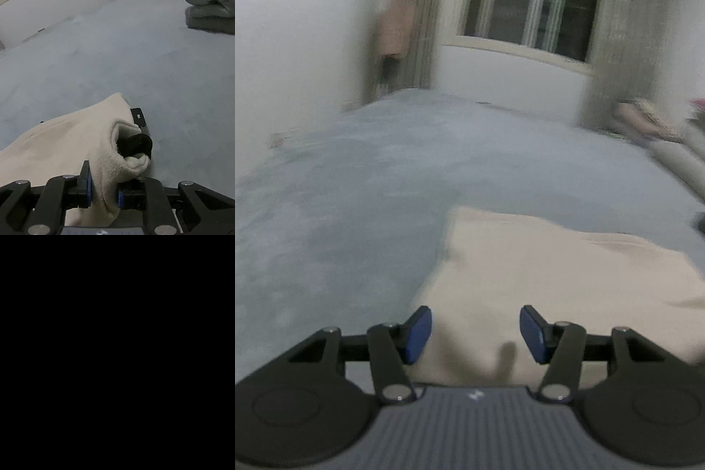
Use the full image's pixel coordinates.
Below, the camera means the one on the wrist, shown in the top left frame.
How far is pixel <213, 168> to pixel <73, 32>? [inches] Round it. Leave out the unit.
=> 32
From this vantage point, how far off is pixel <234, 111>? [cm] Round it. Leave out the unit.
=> 23
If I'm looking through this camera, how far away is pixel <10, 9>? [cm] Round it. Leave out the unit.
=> 200
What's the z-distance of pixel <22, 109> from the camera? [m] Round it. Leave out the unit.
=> 0.43
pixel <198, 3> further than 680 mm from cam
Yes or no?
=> No.
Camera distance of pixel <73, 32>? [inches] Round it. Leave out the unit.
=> 33
